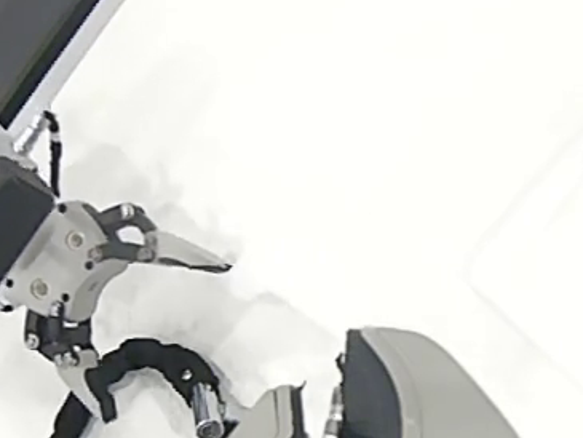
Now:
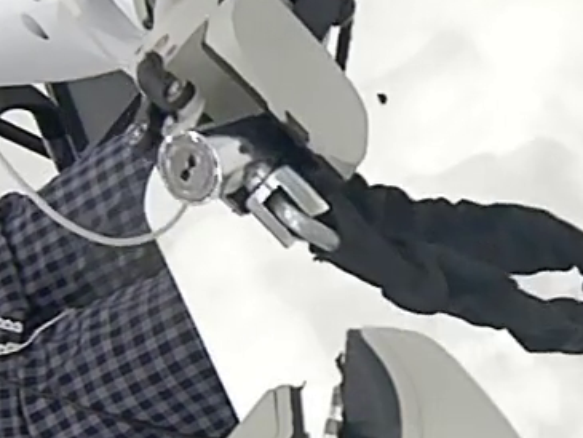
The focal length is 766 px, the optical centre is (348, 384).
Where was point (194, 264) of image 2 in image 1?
out of view
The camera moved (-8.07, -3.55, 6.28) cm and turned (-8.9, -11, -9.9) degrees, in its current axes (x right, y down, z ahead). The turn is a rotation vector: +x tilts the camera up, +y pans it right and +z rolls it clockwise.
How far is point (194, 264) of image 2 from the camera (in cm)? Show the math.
Match in image 1: out of view, so can't triangulate
Estimated depth ≈ 68.4 cm
